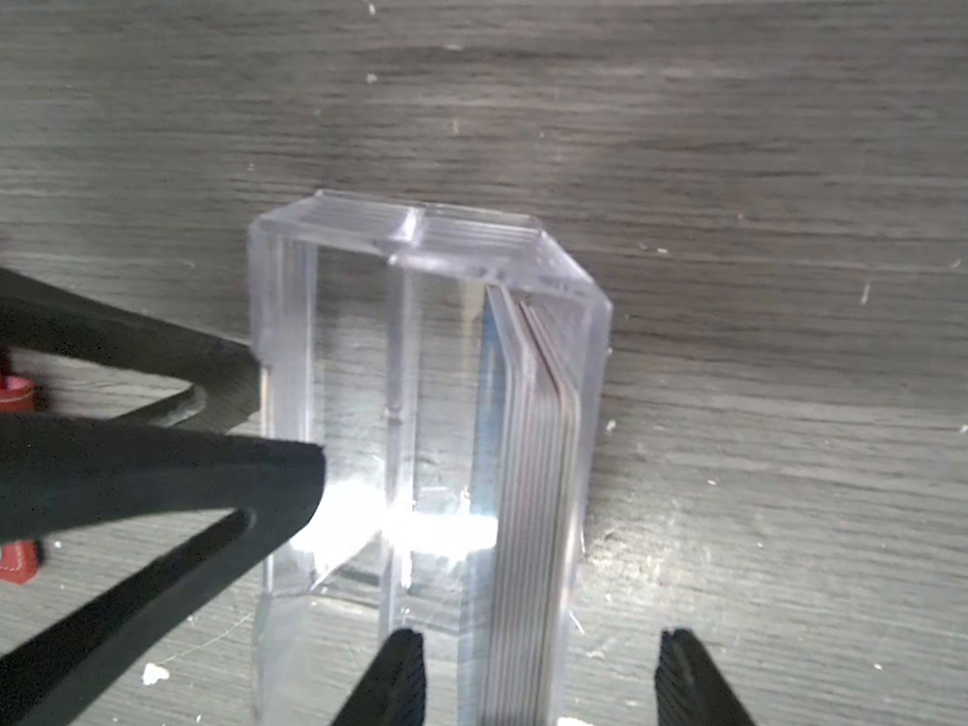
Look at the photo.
The side offset from the fingertips to the credit cards at (538, 465) works out to 3 millimetres to the left.
